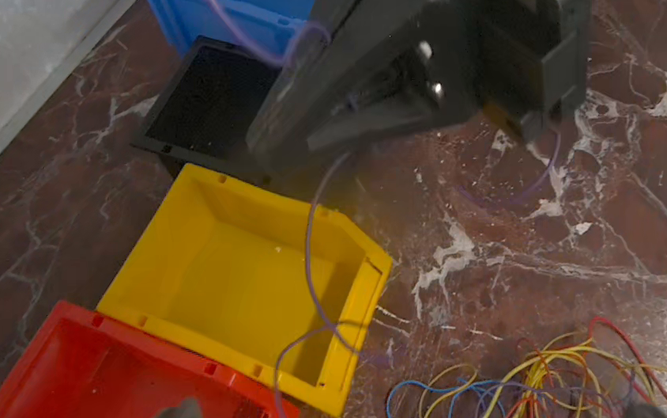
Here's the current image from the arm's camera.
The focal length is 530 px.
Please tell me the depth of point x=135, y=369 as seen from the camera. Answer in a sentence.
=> Point x=135, y=369 sits 470 mm from the camera.
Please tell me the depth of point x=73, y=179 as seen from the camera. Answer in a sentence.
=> Point x=73, y=179 sits 555 mm from the camera.
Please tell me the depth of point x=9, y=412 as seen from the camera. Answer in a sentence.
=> Point x=9, y=412 sits 401 mm from the camera.
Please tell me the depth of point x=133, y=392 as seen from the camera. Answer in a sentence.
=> Point x=133, y=392 sits 464 mm from the camera.
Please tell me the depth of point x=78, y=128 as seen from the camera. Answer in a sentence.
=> Point x=78, y=128 sits 580 mm from the camera.
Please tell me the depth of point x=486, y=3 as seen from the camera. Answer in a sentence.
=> Point x=486, y=3 sits 154 mm from the camera.
